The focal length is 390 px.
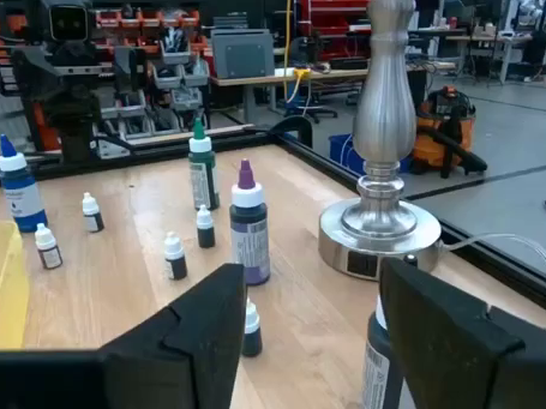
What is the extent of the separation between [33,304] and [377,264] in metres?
0.317

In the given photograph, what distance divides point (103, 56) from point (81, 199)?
20.6 cm

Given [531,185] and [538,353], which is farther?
[531,185]

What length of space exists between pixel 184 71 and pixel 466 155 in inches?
76.04

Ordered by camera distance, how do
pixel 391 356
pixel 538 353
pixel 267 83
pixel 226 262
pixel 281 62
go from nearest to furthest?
pixel 538 353, pixel 391 356, pixel 226 262, pixel 267 83, pixel 281 62

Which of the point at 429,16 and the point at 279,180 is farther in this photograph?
the point at 429,16

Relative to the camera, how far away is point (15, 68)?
0.452 m

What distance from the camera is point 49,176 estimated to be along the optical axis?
0.656 m

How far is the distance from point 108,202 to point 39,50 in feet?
0.685

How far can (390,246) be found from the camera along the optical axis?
36.4 cm

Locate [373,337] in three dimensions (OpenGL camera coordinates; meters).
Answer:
(0.052, -0.069, -0.199)

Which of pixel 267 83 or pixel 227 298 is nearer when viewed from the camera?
pixel 227 298

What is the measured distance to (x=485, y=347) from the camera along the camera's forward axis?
61mm

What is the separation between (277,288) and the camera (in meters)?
0.360

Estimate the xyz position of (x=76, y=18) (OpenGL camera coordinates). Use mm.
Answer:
(-249, 236, -488)

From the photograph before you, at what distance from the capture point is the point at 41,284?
37.7cm

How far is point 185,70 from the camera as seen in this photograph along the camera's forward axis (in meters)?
2.200

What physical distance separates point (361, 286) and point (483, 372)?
1.002ft

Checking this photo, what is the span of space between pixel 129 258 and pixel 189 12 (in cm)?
206.7

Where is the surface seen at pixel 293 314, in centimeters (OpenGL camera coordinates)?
(1.7, -9.3, -32.7)

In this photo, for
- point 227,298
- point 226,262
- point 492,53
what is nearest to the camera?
point 227,298

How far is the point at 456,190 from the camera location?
2480mm

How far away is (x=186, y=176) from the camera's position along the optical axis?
2.121 feet
